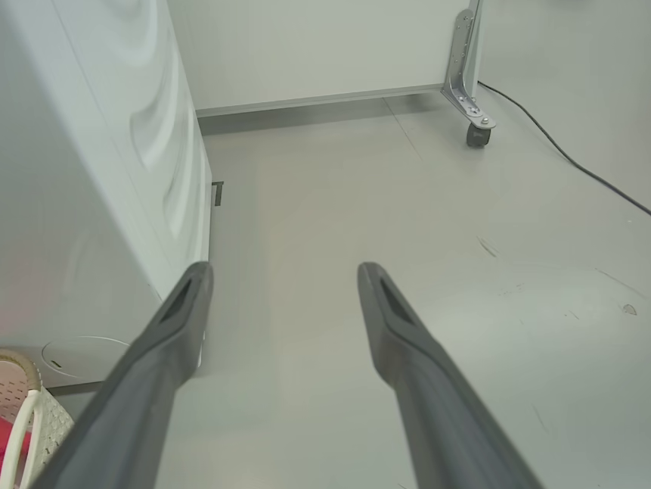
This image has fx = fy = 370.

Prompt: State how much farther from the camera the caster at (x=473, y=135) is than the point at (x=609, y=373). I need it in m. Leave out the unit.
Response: 0.310

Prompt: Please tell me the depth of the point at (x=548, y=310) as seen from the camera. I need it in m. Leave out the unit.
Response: 0.499

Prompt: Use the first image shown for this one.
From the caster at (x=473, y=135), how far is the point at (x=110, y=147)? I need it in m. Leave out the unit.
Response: 0.683

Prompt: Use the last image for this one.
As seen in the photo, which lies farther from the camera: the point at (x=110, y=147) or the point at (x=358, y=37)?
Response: point at (x=358, y=37)

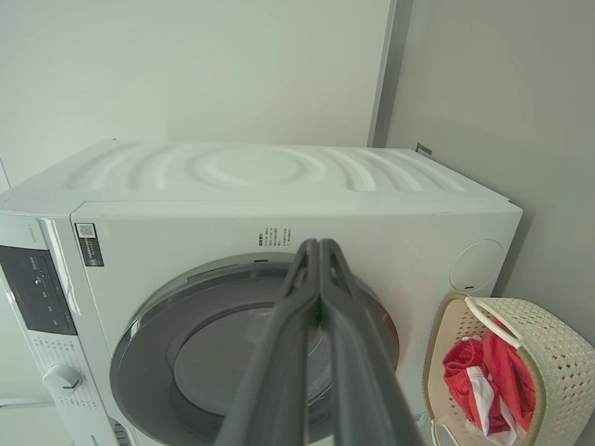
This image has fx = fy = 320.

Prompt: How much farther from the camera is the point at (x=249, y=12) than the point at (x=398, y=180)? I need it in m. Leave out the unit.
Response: 0.241

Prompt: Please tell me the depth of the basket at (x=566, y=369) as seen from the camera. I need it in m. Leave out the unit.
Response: 0.319

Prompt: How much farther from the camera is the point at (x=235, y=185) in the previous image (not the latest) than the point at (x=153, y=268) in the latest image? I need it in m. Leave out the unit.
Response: 0.309

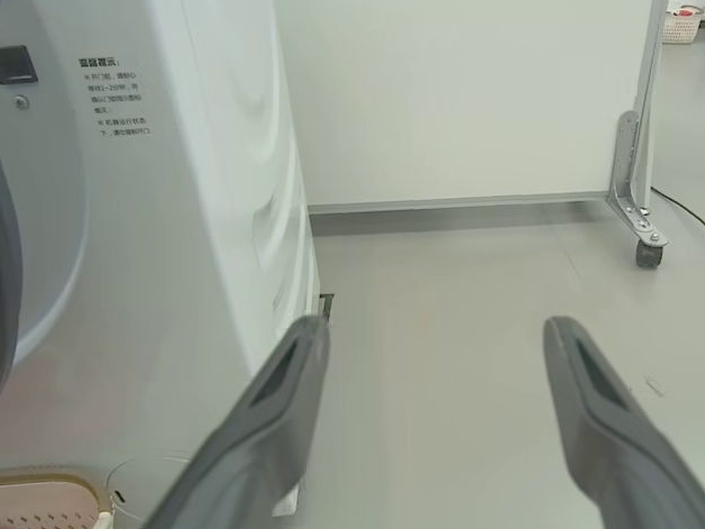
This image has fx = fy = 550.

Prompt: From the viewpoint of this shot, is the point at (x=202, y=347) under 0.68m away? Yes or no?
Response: Yes.

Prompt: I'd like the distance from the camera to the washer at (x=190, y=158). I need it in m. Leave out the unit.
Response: 0.318

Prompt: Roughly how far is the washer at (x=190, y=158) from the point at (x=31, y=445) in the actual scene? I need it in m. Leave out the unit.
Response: 0.268

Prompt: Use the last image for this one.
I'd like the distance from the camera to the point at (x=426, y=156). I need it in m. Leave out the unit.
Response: 0.894

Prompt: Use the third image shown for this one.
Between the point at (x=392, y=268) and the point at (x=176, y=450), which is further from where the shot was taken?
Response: point at (x=392, y=268)

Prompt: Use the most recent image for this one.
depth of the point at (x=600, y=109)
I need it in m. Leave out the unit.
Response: 0.842

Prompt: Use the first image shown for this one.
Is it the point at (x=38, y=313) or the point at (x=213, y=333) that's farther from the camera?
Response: point at (x=213, y=333)

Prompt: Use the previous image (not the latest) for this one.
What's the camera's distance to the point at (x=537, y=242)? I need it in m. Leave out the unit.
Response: 0.423

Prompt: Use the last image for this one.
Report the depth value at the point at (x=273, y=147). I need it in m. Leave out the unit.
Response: 0.544

